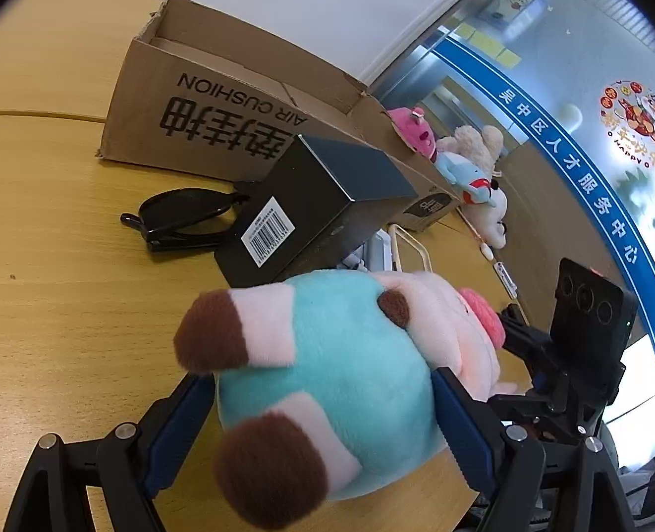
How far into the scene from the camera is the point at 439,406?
9.0cm

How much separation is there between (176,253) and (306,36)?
101.8 cm

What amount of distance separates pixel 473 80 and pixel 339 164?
106.6 cm

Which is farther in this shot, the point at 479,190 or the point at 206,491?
the point at 479,190

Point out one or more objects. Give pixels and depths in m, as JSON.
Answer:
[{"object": "plush pig", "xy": [338, 385], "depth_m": 0.081}, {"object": "black carton", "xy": [312, 208], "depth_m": 0.133}, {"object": "open cardboard box", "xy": [238, 108], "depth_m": 0.170}]

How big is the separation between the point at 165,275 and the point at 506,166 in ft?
3.14

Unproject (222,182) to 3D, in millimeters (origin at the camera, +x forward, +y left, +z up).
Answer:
(230, 83, 68)

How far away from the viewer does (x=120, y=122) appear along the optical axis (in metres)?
0.14

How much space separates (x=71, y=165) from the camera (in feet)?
0.48

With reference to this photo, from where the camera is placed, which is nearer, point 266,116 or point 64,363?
point 64,363

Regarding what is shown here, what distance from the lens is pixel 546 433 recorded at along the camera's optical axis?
0.12 meters

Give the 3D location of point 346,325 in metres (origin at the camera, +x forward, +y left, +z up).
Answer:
(0.090, -0.006, -0.018)

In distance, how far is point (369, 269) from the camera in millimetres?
256

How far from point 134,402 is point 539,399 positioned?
0.22 meters

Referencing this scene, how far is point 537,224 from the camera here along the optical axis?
730mm

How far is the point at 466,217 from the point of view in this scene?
77.3 cm

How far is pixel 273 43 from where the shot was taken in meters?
0.41

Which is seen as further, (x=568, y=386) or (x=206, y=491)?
(x=568, y=386)
